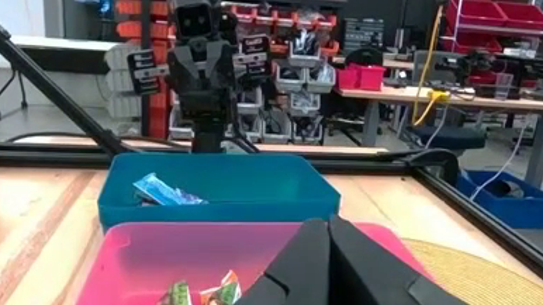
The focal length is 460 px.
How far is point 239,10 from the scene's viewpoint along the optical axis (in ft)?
7.130

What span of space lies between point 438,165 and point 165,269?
56.4cm

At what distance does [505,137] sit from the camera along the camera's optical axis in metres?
3.720

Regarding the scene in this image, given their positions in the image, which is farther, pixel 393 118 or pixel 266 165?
pixel 393 118

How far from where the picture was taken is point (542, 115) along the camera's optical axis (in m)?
2.933

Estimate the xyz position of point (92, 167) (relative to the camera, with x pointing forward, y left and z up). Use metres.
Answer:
(0.728, 0.285, -0.025)

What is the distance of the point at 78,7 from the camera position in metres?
4.343

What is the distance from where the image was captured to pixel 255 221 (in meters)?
0.464

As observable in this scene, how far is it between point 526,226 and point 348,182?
91.47 inches

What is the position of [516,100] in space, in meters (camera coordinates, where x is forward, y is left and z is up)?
(2.551, -1.397, 0.296)

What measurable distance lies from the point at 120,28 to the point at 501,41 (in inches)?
118.13

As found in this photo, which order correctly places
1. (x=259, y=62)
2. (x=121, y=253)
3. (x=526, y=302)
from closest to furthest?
(x=121, y=253)
(x=526, y=302)
(x=259, y=62)

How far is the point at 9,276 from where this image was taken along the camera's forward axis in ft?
1.418

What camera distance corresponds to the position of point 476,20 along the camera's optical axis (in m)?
3.662

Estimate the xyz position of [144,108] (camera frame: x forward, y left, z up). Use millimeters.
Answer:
(2568, 713, 245)

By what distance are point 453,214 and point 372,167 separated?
18.6 centimetres

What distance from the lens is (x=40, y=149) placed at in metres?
0.745

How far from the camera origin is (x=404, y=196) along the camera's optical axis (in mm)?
715

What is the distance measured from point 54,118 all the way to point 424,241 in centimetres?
348.5

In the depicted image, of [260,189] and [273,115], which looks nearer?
[260,189]

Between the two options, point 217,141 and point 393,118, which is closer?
point 217,141

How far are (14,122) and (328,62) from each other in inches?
98.93

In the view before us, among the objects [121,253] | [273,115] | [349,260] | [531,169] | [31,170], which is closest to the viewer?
[349,260]
